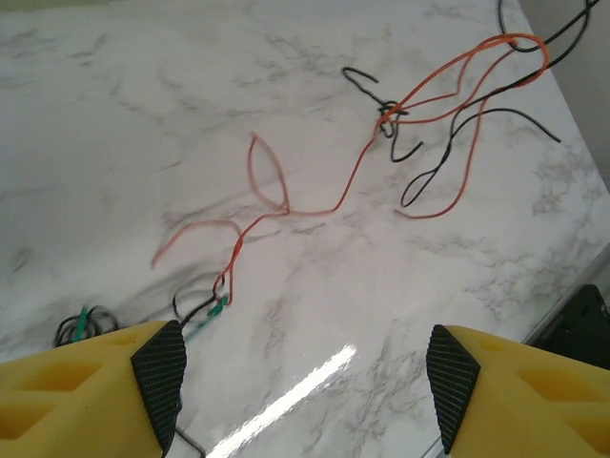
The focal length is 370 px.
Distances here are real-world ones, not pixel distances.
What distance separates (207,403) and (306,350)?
0.078 m

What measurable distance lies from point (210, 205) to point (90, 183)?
0.077 meters

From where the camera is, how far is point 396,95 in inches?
14.54

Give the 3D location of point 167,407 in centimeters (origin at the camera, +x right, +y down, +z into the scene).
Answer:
(-3.4, 4.4, 9.1)

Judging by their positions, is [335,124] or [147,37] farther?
[335,124]

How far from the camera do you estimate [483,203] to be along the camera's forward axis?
39.8 cm

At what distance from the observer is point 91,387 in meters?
0.063

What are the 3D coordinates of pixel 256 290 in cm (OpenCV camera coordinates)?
(-3.4, 4.5, 26.9)

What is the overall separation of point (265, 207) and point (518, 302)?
295 millimetres

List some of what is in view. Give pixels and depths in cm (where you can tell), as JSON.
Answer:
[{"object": "small black knot", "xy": [389, 113], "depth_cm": 35.7}, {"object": "long orange wire", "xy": [351, 179]}]

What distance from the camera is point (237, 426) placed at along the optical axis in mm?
246

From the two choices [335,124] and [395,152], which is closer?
[335,124]

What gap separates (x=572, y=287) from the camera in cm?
44.0

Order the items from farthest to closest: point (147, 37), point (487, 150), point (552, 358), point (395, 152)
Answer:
point (487, 150), point (395, 152), point (147, 37), point (552, 358)

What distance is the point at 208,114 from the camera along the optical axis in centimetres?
27.8

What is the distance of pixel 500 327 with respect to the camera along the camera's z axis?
0.373m

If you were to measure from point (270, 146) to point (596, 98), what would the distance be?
534mm

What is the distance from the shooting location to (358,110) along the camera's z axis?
345 millimetres
